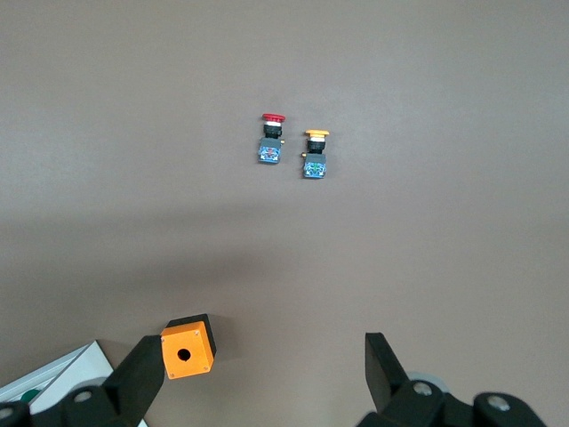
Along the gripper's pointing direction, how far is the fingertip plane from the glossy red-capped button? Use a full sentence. Looking down the gripper's axis, the fingertips are behind the glossy red-capped button by 404 mm.
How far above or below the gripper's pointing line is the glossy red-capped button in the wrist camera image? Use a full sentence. In the end effector frame, the vertical misalignment between the approach axis and the glossy red-capped button is 168 mm up.
